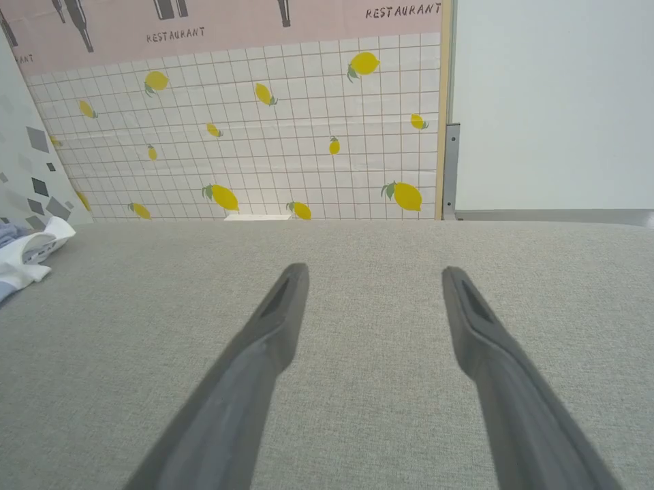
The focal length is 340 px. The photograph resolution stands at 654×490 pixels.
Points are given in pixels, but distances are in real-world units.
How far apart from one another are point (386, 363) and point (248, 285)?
178 mm

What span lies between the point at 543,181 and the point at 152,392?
113.4 centimetres

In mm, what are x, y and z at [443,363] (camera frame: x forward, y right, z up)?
(248, 90, -91)

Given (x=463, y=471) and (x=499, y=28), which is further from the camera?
(x=499, y=28)

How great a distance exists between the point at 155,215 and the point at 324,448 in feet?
3.915

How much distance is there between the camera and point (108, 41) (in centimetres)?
94.5

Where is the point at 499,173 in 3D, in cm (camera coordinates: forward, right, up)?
(101.3, 55.1, 22.8)

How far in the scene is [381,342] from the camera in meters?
0.273

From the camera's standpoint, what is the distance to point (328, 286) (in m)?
0.347

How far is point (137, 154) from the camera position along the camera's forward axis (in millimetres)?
1110

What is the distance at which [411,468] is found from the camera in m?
0.189

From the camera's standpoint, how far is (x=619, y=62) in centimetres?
78.8

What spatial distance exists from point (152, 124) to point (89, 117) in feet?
0.713

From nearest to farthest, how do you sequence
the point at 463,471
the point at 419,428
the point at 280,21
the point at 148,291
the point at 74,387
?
the point at 463,471, the point at 419,428, the point at 74,387, the point at 148,291, the point at 280,21

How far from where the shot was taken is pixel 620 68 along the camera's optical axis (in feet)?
2.604

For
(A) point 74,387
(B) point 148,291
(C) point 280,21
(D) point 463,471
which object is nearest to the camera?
(D) point 463,471

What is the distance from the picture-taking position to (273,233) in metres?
0.481

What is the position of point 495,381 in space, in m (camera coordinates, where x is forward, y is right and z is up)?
(0.067, 0.036, -0.029)

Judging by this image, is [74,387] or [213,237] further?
[213,237]

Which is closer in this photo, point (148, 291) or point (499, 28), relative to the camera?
point (148, 291)

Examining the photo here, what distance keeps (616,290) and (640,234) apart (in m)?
0.165

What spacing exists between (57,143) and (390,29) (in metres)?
1.115

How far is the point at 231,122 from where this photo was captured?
97.7 centimetres
